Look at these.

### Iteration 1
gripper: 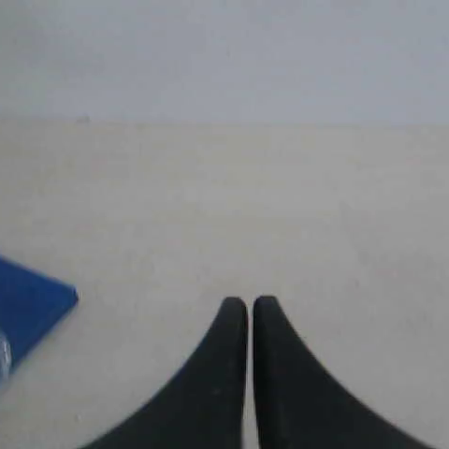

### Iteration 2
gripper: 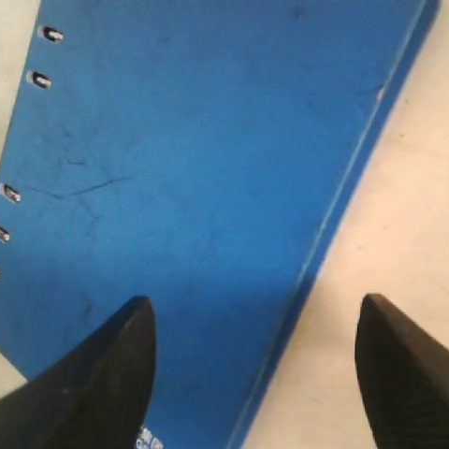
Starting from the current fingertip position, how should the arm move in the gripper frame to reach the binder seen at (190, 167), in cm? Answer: 2 cm to the left, 3 cm up, 5 cm forward
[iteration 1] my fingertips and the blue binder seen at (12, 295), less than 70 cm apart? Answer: Yes
